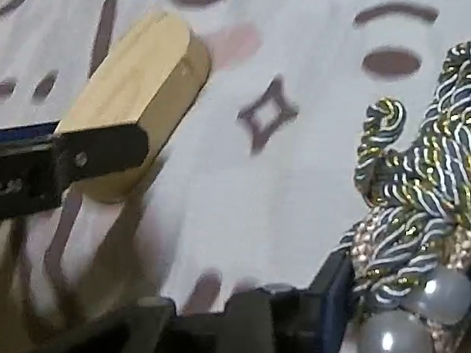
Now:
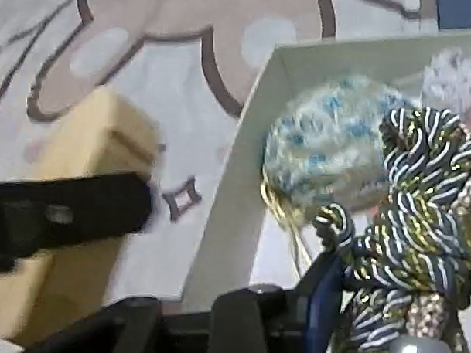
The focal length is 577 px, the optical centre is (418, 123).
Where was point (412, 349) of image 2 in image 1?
moved
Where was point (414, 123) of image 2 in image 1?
moved
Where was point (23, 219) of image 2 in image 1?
on the gripper
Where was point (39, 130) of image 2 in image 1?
[194, 19]
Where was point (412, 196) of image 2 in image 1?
moved
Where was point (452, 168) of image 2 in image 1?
moved
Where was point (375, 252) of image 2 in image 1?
moved
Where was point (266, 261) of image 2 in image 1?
out of view
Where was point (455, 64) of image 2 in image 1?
out of view
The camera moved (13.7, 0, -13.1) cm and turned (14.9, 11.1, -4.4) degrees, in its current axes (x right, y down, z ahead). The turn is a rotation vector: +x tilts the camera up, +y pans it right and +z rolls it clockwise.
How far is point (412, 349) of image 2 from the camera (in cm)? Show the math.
Match in image 1: it moved, so can't triangulate
Estimated depth ≈ 11.2 cm
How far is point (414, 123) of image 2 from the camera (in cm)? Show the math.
Match in image 1: it moved, so can't triangulate
Estimated depth ≈ 15.4 cm
